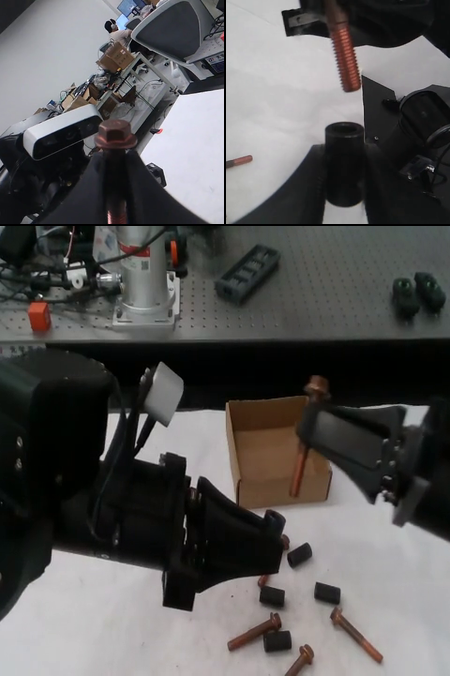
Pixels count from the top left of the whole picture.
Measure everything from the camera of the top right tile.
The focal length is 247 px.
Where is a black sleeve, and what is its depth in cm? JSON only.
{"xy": [345, 149], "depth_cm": 10.0}
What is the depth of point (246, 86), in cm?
46.4
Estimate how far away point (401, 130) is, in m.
0.455
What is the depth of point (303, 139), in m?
0.434
